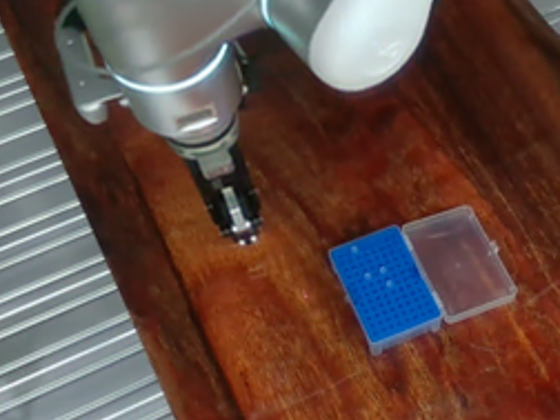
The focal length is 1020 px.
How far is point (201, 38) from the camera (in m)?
0.77
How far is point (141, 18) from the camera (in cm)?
72.2
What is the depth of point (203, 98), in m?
0.82
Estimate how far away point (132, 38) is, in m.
0.74
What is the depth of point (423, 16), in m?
0.74
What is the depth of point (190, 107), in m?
0.83
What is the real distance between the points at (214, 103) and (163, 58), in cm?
8.0
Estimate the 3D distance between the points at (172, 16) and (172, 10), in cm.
0.6
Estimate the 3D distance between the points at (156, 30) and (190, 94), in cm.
8.6
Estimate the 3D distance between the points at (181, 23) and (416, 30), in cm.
17.1
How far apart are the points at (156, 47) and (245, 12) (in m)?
0.07
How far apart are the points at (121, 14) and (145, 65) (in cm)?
5.8
